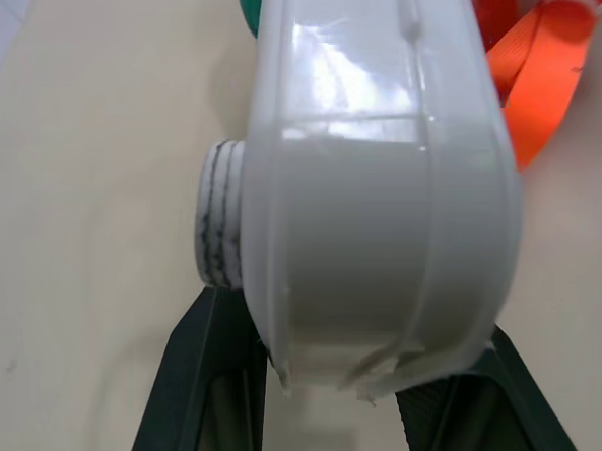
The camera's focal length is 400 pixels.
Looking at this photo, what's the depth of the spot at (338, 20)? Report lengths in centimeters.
6.0 centimeters, roughly.
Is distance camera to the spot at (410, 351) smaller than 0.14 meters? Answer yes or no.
Yes
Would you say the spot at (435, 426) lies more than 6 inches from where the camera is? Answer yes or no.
No
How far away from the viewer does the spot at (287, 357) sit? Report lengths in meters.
That's 0.064 meters.
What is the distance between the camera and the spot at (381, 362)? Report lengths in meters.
The camera is 0.063 meters from the spot at (381, 362).
